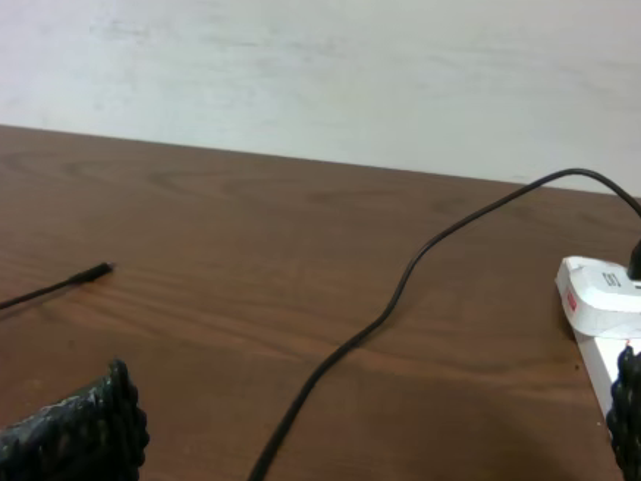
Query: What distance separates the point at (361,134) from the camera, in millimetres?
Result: 596 millimetres
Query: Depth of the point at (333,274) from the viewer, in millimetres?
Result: 414 millimetres
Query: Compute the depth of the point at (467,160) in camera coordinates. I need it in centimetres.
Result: 58.2 centimetres
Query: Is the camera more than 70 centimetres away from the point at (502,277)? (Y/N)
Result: N
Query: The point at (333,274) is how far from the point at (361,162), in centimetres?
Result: 24.4 centimetres
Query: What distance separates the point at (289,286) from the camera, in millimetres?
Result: 400 millimetres
